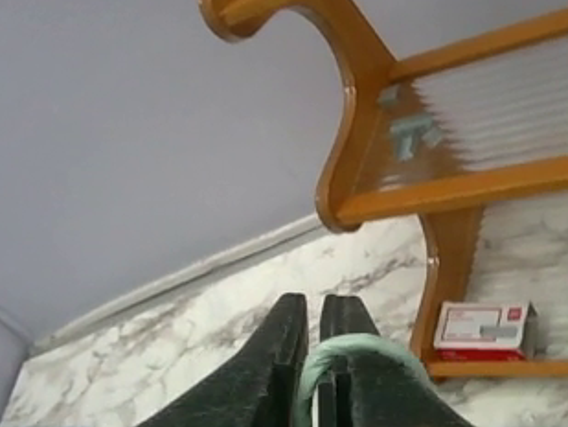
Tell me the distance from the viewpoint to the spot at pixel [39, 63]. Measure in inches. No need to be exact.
26 in.
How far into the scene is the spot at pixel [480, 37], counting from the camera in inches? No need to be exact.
19 in.
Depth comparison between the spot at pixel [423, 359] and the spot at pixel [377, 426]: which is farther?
The spot at pixel [423, 359].
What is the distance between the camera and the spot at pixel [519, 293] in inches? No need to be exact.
21 in.
